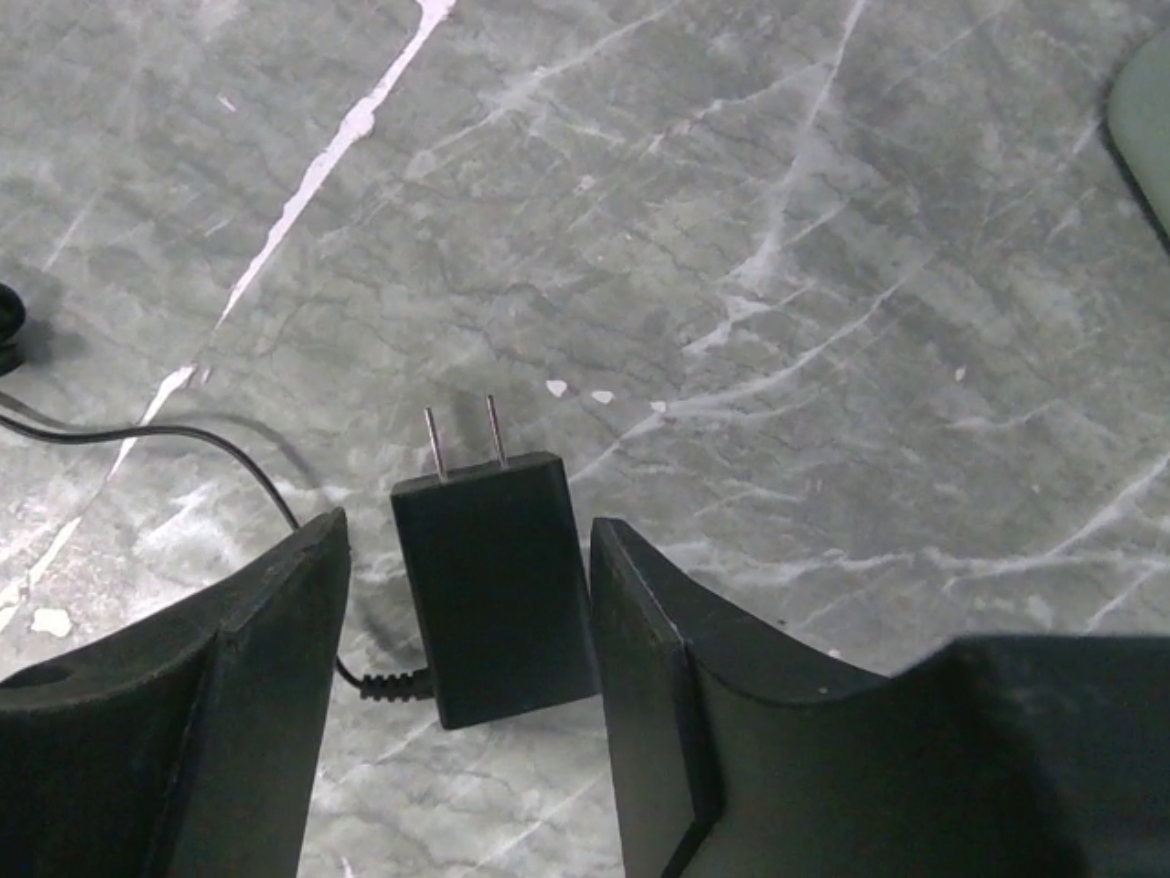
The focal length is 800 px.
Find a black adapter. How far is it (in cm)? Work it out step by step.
Pixel: (489, 586)
Edge pixels: (411, 577), (576, 539)
Apparent span = √((576 − 411)² + (577 − 539)²) = 169 px
Physical span ≈ 3.1 cm
Depth = focal length × physical span ÷ apparent span = 800 × 3.1 ÷ 169 = 14.7 cm
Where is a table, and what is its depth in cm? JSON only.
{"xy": [810, 275], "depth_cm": 18.4}
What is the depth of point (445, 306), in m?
0.177
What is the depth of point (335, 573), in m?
0.135
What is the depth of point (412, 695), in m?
0.166
